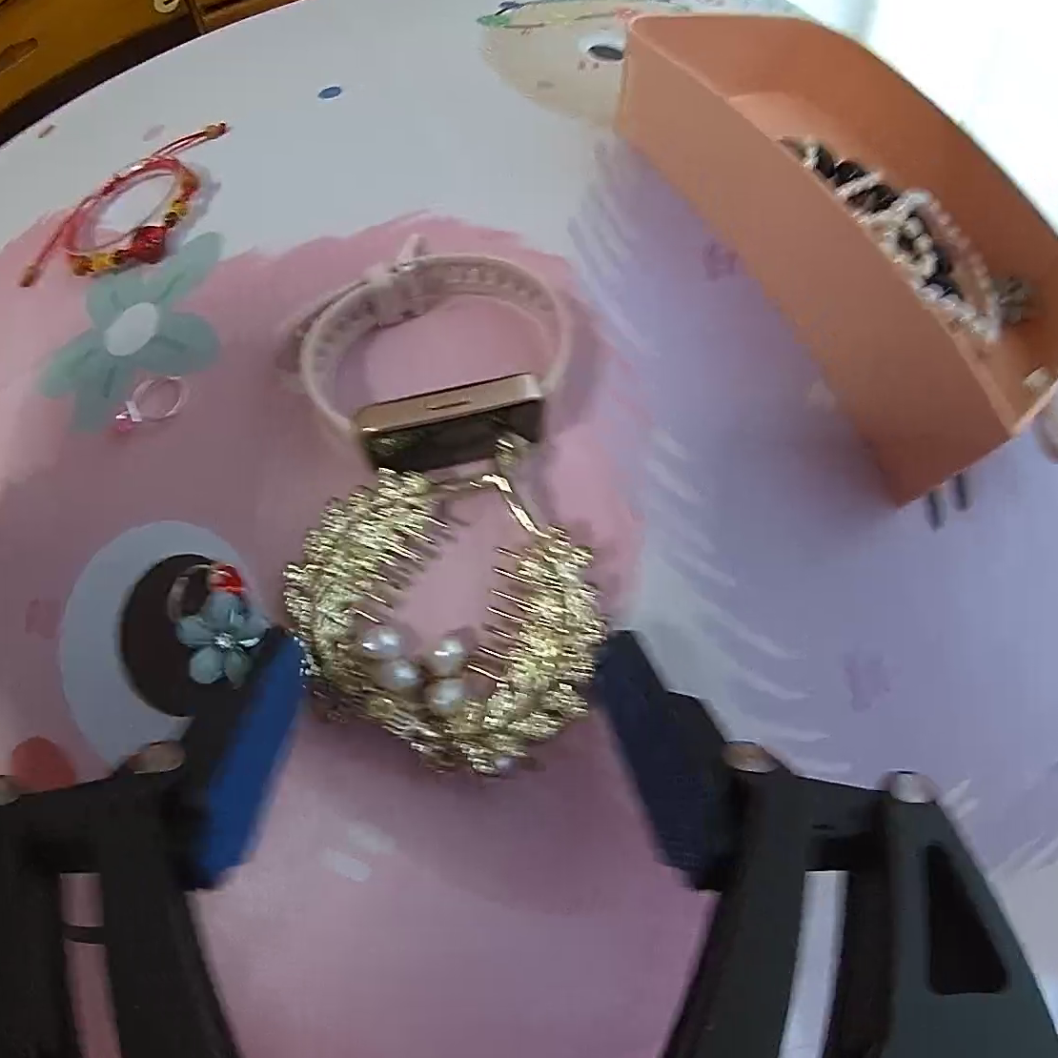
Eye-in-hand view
Because of the orange box at x=929, y=371, which side of the frame is the safe lane, left or right? Answer: Left
Suppose the image is mirrored across its horizontal midline. Is the orange box at x=929, y=371 then left or right of centre? Answer: Right
